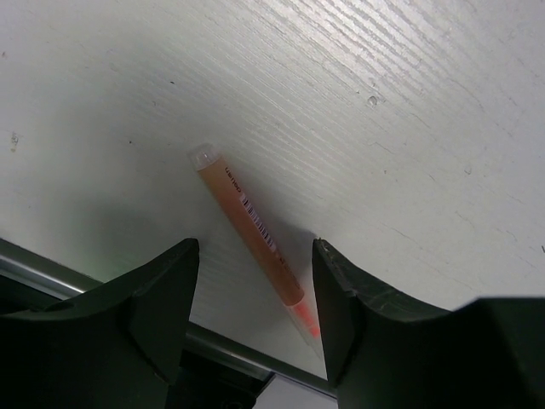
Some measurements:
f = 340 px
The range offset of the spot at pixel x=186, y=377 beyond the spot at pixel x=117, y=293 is 0.090 metres.
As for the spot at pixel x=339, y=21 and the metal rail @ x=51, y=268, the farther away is the metal rail @ x=51, y=268.
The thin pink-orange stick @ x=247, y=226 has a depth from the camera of 0.139 metres.
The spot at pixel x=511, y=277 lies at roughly 0.167 metres from the camera.
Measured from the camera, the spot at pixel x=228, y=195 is 0.133 metres away.
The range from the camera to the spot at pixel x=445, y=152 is 0.139 metres.
